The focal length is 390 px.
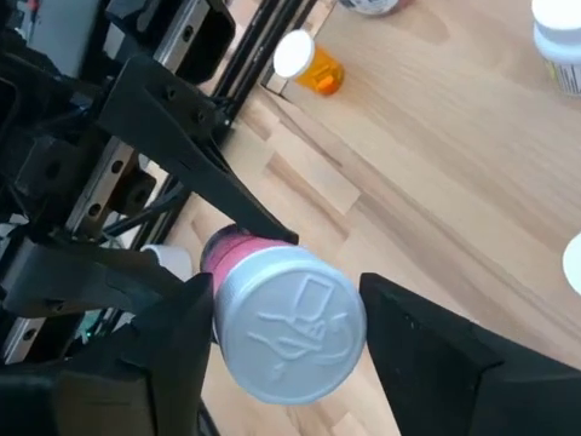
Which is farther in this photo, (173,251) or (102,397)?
(173,251)

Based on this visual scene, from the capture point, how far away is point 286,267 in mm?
94

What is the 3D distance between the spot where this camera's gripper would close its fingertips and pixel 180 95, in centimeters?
8.3

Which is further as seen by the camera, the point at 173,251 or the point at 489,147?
the point at 173,251

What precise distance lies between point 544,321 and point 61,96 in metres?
0.461

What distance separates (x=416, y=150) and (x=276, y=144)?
33.8 centimetres

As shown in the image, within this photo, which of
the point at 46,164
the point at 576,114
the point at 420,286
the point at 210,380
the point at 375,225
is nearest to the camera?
the point at 46,164

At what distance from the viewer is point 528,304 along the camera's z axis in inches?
16.69

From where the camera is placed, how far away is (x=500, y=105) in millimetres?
323

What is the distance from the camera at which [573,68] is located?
254 millimetres

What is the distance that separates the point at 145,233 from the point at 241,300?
2.515 feet

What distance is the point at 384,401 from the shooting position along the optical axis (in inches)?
19.65

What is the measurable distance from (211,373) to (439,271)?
43.7 cm

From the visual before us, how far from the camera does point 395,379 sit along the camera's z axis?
0.089 meters

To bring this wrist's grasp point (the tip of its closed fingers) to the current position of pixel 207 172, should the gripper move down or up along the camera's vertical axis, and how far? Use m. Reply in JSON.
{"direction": "up", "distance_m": 0.034}

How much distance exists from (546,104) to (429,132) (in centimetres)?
8.4

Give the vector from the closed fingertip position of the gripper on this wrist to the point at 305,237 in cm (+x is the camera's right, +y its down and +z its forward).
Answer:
(2.1, 1.1, 49.3)

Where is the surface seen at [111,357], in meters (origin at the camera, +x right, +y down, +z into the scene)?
(-0.028, 0.022, 0.058)

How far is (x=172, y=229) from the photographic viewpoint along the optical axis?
81.1cm

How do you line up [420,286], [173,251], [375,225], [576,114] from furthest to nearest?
[173,251] > [375,225] > [420,286] > [576,114]

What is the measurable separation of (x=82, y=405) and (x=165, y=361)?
2.5 cm

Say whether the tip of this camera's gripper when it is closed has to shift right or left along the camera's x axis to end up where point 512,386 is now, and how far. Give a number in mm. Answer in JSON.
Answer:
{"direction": "right", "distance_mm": 30}

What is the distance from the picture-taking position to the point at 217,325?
0.098m

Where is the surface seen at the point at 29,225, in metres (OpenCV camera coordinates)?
(-0.096, 0.003, 0.135)

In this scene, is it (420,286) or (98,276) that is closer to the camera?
(98,276)

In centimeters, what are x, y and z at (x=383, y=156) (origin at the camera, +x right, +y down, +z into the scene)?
(8.6, -5.7, 38.0)

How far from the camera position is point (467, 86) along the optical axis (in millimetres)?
340
